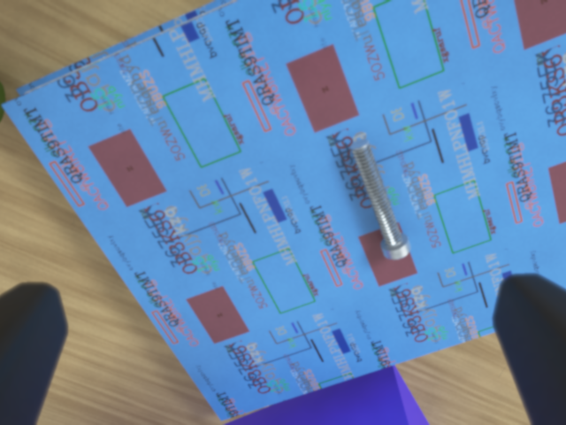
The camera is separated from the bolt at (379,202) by 161mm.
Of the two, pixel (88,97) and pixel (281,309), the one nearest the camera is pixel (88,97).
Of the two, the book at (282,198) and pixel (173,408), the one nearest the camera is the book at (282,198).
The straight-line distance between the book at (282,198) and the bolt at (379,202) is 26mm.
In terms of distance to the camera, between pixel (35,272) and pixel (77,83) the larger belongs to pixel (35,272).
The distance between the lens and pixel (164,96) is 149mm.
